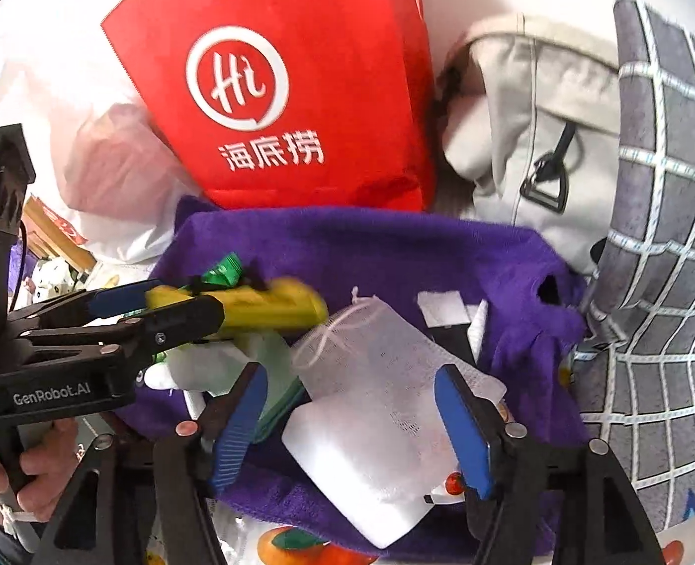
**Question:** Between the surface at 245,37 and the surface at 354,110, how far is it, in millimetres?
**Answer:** 88 mm.

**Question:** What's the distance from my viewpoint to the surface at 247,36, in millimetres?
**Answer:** 137 mm.

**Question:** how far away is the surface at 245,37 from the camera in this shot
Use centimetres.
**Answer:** 13.8 cm.

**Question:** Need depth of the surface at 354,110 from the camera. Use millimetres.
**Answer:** 173 mm.

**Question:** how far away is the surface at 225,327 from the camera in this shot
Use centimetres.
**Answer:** 17.1 cm.

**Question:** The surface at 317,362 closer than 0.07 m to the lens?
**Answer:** No.

